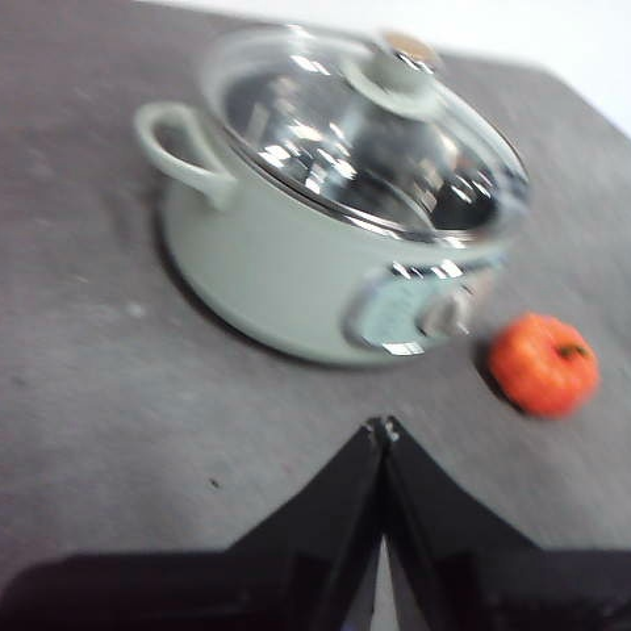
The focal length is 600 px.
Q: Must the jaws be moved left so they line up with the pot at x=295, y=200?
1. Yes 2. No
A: 1
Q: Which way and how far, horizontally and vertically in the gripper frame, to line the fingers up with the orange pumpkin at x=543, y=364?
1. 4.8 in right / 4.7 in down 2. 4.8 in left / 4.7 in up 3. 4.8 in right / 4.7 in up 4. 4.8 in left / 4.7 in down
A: 1
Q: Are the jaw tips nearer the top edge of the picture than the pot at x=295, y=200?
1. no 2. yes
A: 1
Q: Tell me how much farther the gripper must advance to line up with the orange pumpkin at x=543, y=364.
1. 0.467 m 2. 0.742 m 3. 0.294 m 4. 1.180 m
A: 3
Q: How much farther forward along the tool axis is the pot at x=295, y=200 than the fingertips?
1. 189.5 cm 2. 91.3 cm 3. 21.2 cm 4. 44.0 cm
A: 3
